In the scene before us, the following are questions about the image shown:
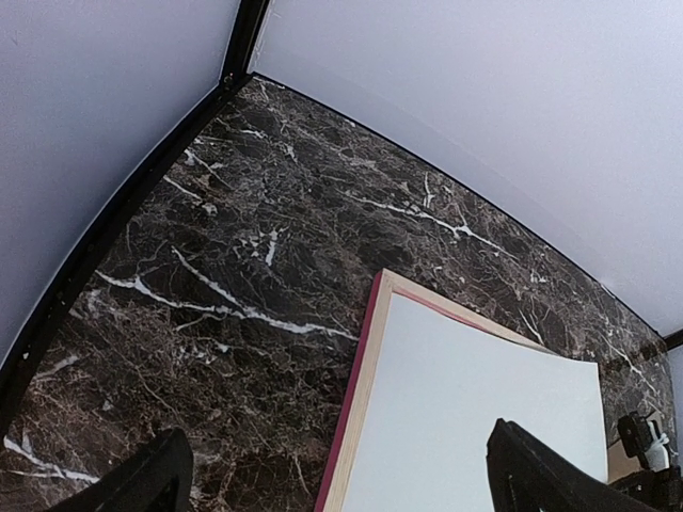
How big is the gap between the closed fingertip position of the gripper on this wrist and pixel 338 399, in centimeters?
21.6

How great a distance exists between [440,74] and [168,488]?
502mm

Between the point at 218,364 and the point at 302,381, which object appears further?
the point at 302,381

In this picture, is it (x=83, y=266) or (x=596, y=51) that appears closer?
(x=83, y=266)

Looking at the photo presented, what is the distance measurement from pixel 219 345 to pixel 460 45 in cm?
43.7

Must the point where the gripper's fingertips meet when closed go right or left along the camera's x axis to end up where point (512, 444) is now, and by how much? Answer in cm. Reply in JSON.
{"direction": "right", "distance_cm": 4.4}

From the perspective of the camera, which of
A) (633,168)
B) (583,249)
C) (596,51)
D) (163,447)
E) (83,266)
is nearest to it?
(163,447)

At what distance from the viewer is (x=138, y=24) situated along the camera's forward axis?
8.81 inches

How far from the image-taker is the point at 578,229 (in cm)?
54.8

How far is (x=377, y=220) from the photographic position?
0.416 metres

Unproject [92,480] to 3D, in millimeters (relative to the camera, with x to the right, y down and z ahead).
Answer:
(-172, 160, 189)

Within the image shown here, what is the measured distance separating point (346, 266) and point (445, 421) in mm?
182

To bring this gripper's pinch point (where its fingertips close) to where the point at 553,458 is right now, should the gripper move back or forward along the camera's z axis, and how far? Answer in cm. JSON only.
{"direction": "back", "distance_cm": 2.7}

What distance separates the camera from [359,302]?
13.90 inches

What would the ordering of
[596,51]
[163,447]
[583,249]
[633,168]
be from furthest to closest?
[583,249] → [633,168] → [596,51] → [163,447]

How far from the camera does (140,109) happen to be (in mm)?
310

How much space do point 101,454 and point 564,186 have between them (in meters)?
0.663

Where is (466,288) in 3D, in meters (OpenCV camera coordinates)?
(0.163, 0.038, 0.422)

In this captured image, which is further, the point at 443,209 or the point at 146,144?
the point at 443,209

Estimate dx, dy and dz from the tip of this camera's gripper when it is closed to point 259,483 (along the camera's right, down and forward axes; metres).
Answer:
(-0.057, 0.117, 0.145)

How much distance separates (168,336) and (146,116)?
228mm

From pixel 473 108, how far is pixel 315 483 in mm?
482

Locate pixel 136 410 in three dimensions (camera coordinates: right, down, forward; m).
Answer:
(-0.145, 0.113, 0.228)

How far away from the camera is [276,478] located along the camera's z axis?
0.244 m

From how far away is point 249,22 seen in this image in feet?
1.357

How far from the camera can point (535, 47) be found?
35.8 cm

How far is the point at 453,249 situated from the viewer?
0.445m
